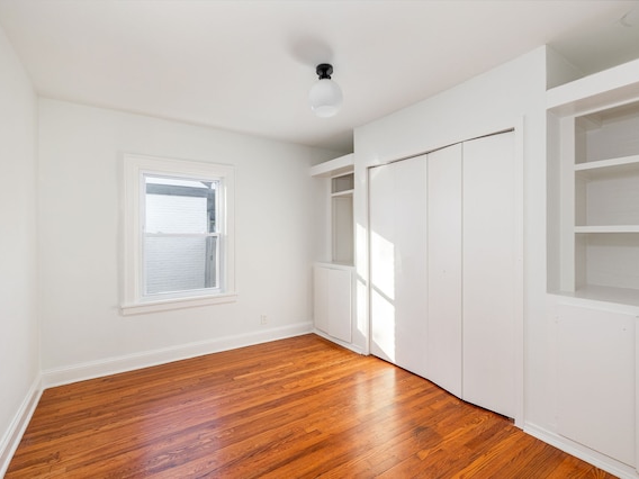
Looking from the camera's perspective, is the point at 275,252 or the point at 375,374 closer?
the point at 375,374

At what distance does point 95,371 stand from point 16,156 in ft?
6.66

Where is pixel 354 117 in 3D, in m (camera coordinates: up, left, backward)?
(1.25, -0.37, -3.40)

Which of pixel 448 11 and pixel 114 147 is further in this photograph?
pixel 114 147

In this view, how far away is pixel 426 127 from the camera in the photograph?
2.90 m

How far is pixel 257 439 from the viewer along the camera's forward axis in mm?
2196

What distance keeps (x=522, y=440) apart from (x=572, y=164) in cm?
182

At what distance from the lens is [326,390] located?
2.83 metres

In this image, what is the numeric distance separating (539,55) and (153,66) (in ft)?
8.71

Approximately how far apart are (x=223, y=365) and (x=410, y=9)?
3.38m

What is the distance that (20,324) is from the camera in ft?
7.97

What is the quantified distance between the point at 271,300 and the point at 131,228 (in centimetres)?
180

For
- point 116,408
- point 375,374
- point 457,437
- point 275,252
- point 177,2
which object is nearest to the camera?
point 177,2

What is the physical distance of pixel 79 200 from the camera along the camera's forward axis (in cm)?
318

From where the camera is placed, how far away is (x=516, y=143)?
2.22 metres

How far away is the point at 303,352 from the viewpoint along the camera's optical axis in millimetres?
3783

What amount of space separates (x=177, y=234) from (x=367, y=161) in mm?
2217

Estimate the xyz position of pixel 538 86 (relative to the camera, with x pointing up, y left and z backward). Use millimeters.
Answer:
(1004, -1434, -2127)

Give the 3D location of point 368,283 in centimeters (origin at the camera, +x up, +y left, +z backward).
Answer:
(-49, -54, -361)

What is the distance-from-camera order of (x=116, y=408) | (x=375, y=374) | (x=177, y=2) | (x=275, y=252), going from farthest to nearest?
(x=275, y=252) > (x=375, y=374) > (x=116, y=408) > (x=177, y=2)

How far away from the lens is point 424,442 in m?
2.11

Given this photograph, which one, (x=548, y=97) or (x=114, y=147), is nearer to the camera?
(x=548, y=97)

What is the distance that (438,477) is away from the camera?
1.81m
